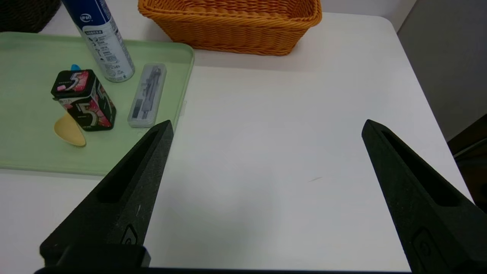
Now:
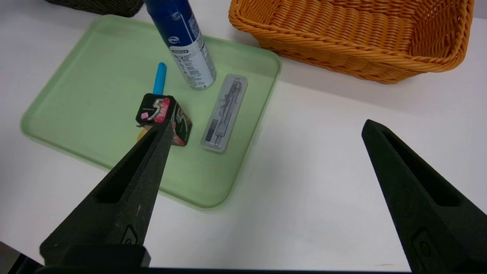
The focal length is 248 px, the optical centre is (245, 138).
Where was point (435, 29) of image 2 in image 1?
[301, 11]
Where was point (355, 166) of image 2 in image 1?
[273, 114]
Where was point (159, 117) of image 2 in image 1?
[78, 86]
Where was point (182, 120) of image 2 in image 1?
[104, 98]
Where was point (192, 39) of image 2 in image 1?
[105, 19]
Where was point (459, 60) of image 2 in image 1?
[319, 18]
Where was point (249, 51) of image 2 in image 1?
[163, 46]
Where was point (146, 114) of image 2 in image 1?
[63, 86]
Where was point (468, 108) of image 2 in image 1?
[340, 63]
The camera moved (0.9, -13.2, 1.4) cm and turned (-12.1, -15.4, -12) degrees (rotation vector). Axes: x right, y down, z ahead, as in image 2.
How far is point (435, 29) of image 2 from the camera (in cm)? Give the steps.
In image 1: (301, 11)
Lens distortion: small
Corrected for the turn = (301, 11) rotated by (12.1, 15.4, 12) degrees = (434, -60)
Disparity in y = -60 - 29 = -89 px
Pixels from centre = -60 - 138 = -198 px
Depth = (focal length × move down - pixels from centre × move ahead) / disparity = (248 × (-13.2) - (-198) × 1.4) / (-89) = (-3273.6 - (-277.2)) / (-89) = -2996.4 / (-89) = 33.7 cm
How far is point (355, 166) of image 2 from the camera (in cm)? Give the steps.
In image 1: (273, 114)
Lens distortion: small
Corrected for the turn = (273, 114) rotated by (12.1, 15.4, 12) degrees = (358, 70)
Disparity in y = 70 - 166 = -96 px
Pixels from centre = 70 - 138 = -68 px
Depth = (focal length × move down - pixels from centre × move ahead) / disparity = (248 × (-13.2) - (-68) × 1.4) / (-96) = (-3273.6 - (-95.2)) / (-96) = -3178.4 / (-96) = 33.1 cm
